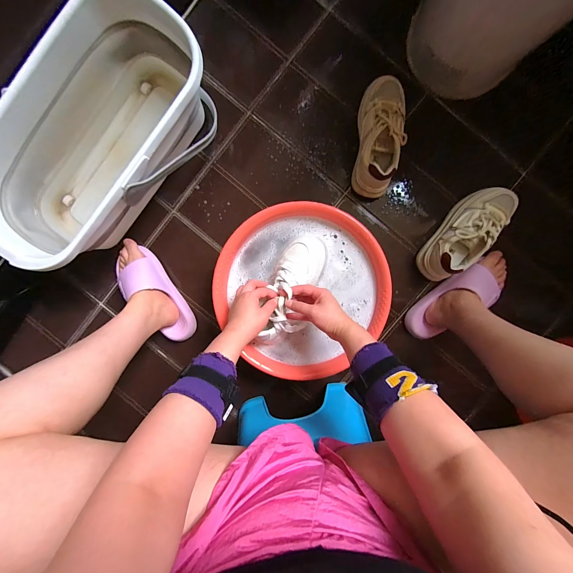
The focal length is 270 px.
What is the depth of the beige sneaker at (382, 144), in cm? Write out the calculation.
Edges: (387, 75), (374, 199)
True span across the view ≈ 27.1 cm
Apparent span = √((387 - 374)² + (199 - 75)²) = 125 px
Depth = focal length × true span / apparent span = 270 × 27.1 / 125 = 58.5 cm
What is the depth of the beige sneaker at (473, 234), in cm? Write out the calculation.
Edges: (504, 188), (431, 281)
True span across the view ≈ 26.3 cm
Apparent span = √((504 - 431)² + (281 - 188)²) = 118 px
Depth = focal length × true span / apparent span = 270 × 26.3 / 118 = 60.2 cm
